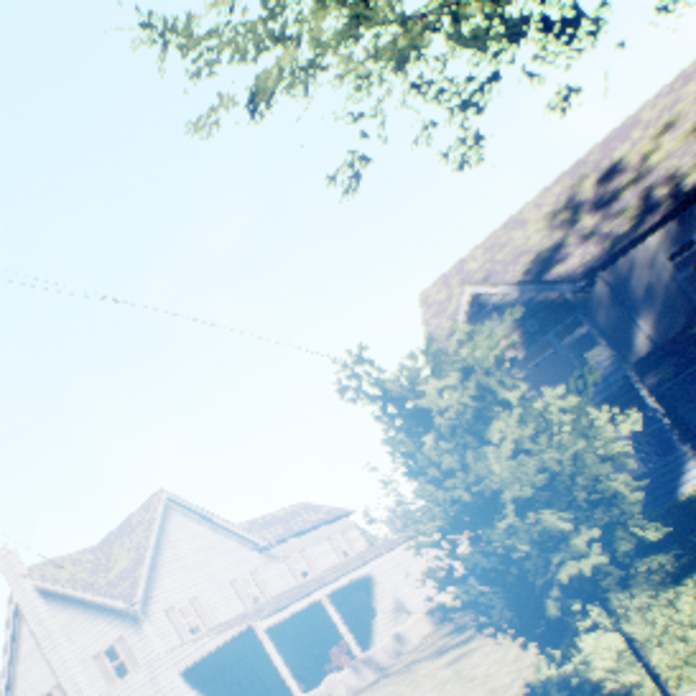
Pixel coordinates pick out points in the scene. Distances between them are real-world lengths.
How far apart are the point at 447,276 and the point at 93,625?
20.6 m

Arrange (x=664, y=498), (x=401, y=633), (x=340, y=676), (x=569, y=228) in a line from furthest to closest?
(x=401, y=633), (x=569, y=228), (x=340, y=676), (x=664, y=498)

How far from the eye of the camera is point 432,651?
26803 millimetres

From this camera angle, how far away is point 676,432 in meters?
26.5

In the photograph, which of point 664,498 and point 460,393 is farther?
point 664,498

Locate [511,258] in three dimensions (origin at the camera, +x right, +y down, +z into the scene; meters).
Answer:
(5.50, -2.87, 31.65)

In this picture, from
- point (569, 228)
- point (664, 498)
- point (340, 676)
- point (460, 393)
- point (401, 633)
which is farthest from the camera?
point (401, 633)

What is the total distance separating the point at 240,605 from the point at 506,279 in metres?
18.3

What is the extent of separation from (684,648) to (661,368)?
13088 mm

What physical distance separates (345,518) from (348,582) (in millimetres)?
10914

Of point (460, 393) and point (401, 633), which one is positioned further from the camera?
point (401, 633)

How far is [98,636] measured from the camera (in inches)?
1268

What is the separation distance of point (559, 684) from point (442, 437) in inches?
281

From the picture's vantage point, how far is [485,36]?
1729 centimetres

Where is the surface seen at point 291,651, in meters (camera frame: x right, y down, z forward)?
(-2.65, 14.50, 37.27)

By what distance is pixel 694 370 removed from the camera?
25.1m

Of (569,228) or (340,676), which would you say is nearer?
(340,676)

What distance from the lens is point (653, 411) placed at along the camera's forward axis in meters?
25.7

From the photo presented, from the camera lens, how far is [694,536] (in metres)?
19.4

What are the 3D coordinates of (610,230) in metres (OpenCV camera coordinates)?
(7.77, -3.28, 28.11)

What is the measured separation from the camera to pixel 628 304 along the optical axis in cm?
2717

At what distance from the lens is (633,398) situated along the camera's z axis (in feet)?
85.1

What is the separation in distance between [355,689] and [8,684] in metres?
18.1
